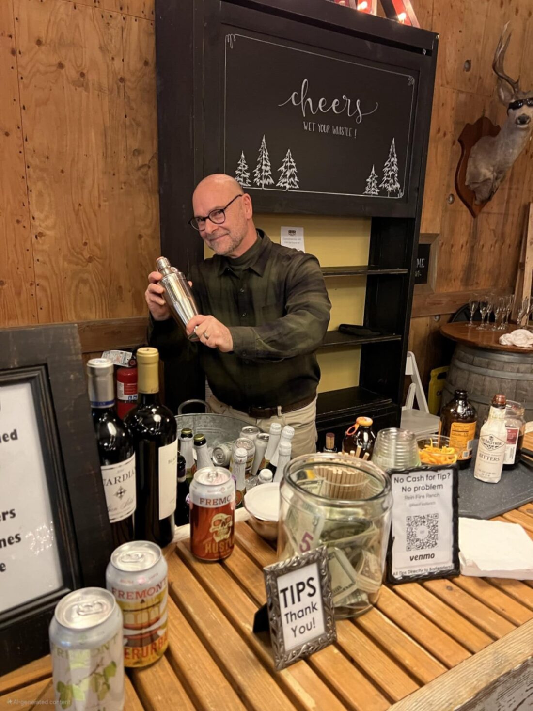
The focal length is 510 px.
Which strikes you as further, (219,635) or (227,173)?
(227,173)

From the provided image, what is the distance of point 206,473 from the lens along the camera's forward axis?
87 cm

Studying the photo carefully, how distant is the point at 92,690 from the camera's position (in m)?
0.55

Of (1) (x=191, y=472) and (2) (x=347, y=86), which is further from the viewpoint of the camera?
(2) (x=347, y=86)

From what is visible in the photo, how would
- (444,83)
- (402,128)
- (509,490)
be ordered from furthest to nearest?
(444,83) → (402,128) → (509,490)

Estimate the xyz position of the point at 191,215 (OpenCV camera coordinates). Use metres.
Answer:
(-0.31, -0.58, 2.09)

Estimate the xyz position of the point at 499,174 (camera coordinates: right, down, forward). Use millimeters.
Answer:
(1588, -1230, 3453)

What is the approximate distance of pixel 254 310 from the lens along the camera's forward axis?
2.04 m

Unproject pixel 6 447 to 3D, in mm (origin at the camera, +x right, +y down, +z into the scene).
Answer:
(-337, 119, 657)

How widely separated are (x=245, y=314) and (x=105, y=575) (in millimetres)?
1464

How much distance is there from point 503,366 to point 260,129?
6.27ft

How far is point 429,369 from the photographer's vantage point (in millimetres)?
3801

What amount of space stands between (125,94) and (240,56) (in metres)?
0.56

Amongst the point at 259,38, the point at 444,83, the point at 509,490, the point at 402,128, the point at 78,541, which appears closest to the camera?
the point at 78,541

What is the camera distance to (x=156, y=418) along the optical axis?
0.85m

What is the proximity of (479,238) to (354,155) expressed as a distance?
170 centimetres

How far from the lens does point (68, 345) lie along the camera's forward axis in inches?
27.8

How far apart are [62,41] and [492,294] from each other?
117 inches

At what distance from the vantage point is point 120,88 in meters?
2.21

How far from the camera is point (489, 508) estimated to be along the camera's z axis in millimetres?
1116

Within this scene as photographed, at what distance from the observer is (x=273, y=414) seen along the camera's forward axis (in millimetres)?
2102

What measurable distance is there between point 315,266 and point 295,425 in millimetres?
669

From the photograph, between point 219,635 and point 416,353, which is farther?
point 416,353
